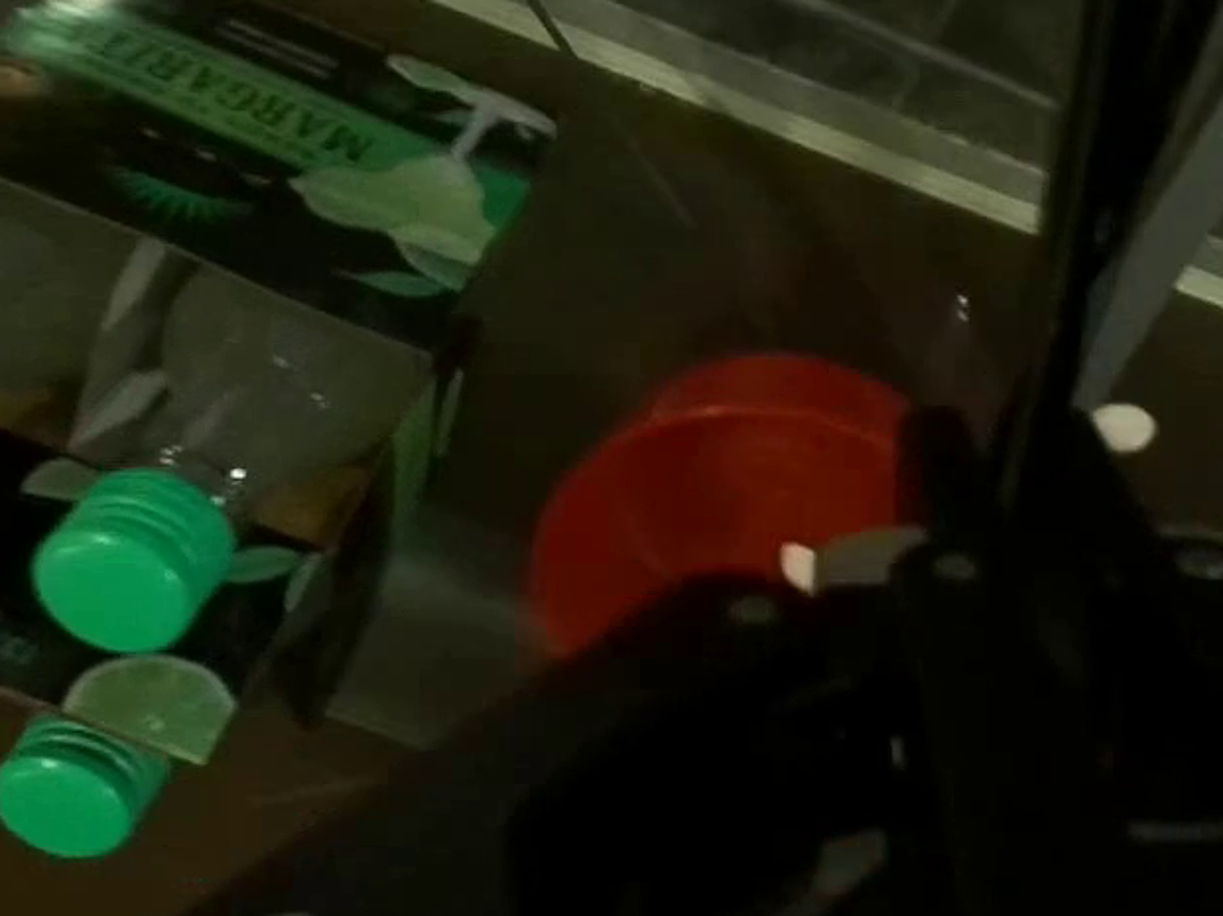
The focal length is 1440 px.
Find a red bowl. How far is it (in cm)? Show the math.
Location: (706, 467)
Edge pixels: (532, 547), (911, 408)
Size in pixels = √((911 - 532)² + (547 - 408)²) = 404 px
Real size ≈ 10.3 cm
Depth = focal length · real size / size in pixels = 1440 · 10.3 / 404 = 36.7 cm
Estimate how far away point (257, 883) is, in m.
0.09
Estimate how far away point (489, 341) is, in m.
0.40
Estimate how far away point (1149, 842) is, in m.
0.09
